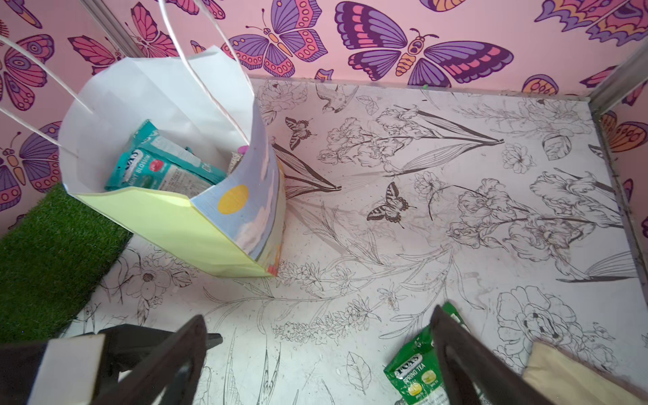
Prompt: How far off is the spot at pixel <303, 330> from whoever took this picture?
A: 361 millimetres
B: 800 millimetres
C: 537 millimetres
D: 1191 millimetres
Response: A

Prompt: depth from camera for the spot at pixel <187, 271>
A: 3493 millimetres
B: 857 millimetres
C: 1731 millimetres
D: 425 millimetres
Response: D

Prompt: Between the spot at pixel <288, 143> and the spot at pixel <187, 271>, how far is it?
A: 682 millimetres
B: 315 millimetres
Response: B

